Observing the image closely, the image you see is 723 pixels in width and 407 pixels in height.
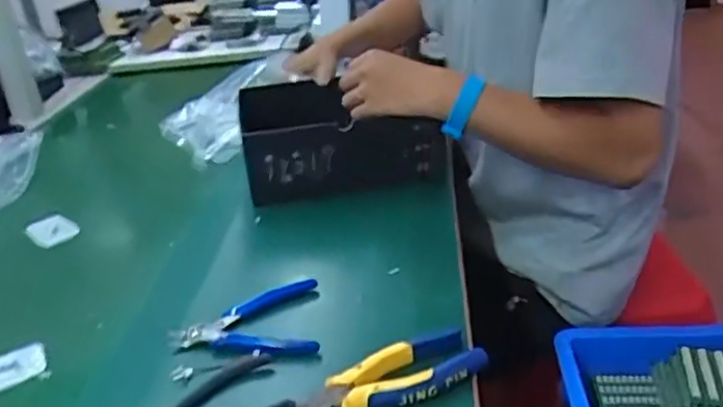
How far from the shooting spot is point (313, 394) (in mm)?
542

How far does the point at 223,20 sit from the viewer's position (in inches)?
58.59

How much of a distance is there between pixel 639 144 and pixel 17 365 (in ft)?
2.105

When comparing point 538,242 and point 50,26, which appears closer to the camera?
point 538,242

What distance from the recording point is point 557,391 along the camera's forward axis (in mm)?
943

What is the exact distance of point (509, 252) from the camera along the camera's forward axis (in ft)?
2.974

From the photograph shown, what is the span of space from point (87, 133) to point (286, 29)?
0.494 m

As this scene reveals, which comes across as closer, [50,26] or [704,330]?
[704,330]

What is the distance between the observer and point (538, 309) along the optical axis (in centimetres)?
88.3

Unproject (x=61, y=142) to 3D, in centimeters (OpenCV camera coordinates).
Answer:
(-56.8, -11.5, 128.6)

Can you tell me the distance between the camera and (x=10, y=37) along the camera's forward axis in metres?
1.165

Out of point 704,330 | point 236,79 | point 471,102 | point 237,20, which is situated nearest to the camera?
point 471,102

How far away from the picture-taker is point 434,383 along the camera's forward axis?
1.591 ft

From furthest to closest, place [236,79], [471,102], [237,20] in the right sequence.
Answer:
[237,20], [236,79], [471,102]

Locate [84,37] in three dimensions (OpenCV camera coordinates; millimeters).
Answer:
(-590, -353, 1445)

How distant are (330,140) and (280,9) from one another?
0.685 metres

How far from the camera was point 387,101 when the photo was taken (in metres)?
0.798

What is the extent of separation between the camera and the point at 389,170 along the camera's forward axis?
0.816 metres

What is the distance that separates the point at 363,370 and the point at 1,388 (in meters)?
0.299

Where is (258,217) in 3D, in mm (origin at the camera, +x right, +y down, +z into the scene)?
(-118, 16, 773)

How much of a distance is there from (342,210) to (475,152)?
261mm

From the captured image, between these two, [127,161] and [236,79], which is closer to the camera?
[236,79]

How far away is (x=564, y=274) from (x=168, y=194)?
1.033 meters
